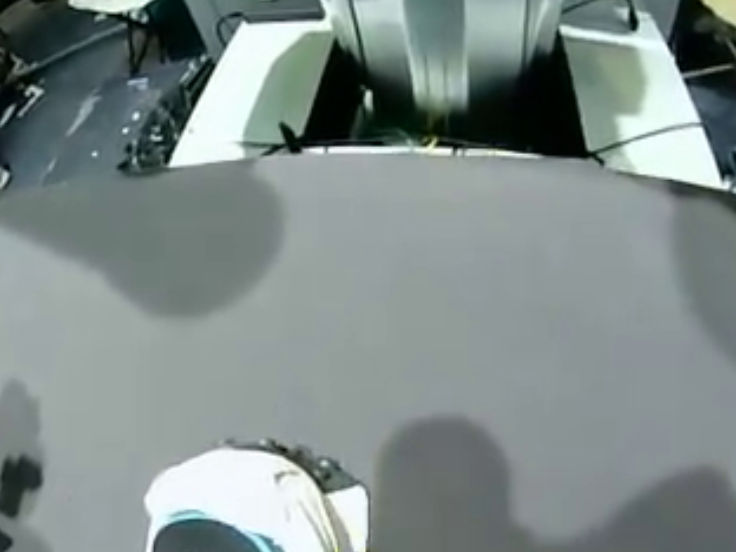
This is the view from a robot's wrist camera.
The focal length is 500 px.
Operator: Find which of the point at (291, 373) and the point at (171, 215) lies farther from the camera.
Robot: the point at (171, 215)
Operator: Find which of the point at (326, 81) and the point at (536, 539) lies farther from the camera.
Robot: the point at (326, 81)
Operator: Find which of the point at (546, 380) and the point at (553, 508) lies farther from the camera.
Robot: the point at (546, 380)
